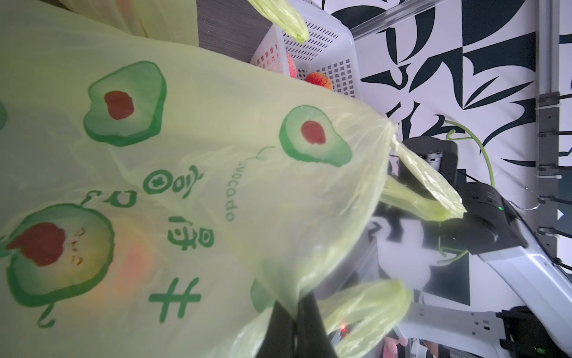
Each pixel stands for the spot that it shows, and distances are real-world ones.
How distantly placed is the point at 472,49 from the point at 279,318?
79.5 cm

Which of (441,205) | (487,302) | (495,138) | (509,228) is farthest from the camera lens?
(487,302)

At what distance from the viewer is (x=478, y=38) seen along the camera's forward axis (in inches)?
21.47

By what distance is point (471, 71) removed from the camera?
563 millimetres

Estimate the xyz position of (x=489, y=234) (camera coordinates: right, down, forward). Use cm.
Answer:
(23.2, 6.8, 23.4)

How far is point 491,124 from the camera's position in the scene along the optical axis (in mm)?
553

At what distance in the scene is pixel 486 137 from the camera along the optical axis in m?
0.564

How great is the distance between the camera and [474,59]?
55.7 centimetres

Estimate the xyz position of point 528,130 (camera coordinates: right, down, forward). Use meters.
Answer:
(0.607, -0.100, 0.512)

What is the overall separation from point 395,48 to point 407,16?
0.083m

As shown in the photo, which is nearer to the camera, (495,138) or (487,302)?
(495,138)

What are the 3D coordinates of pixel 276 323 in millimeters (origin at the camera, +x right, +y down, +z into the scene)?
(-5, 46, 65)

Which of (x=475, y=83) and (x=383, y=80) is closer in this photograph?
(x=475, y=83)

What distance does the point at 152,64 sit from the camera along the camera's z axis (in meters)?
0.151

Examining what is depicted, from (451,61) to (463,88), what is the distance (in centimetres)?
8.4

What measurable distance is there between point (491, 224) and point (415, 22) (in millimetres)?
652

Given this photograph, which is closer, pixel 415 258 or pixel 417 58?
pixel 417 58

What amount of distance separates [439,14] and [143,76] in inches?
31.23

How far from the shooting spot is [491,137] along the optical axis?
1.828ft

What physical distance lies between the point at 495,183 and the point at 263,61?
69.7cm

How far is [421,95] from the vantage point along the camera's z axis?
646mm

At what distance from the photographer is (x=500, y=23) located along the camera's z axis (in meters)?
0.515

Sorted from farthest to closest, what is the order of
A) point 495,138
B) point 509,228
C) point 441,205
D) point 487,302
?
point 487,302 > point 495,138 > point 509,228 > point 441,205
